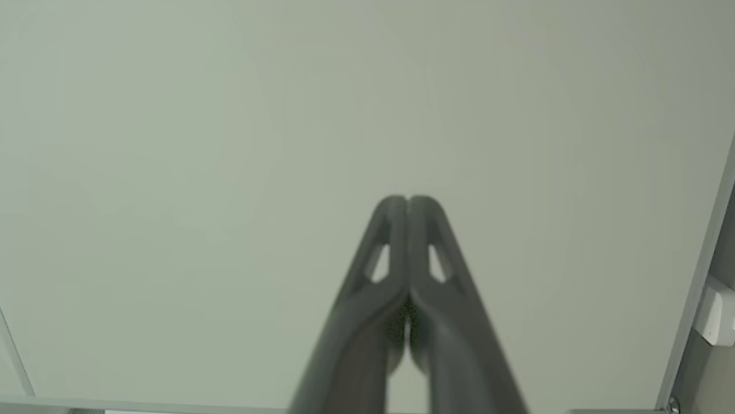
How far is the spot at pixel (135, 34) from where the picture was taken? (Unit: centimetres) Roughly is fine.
Estimated at 72cm.

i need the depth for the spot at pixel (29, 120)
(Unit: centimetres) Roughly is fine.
It's 79cm away.

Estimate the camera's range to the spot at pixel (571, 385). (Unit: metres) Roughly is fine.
0.96m or so.

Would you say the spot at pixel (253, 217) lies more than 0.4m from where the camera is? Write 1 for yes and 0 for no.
1

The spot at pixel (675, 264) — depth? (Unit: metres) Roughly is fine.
Somewhere near 0.82m.

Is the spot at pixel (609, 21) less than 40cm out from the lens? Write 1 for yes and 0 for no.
0

